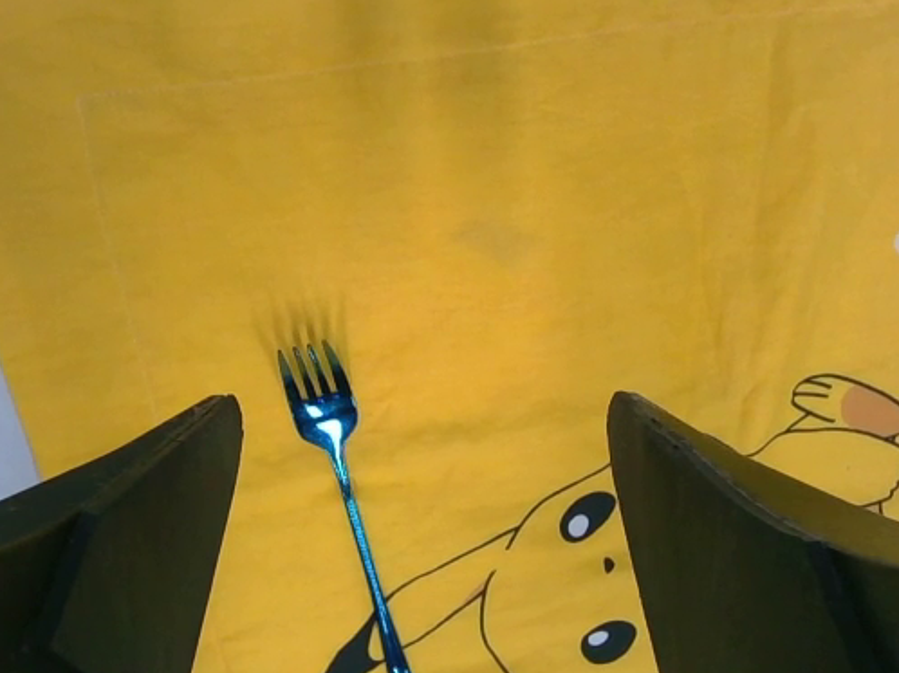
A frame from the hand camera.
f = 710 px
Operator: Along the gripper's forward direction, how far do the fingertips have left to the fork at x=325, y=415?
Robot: about 0.060 meters
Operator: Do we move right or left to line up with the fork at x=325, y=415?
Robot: left
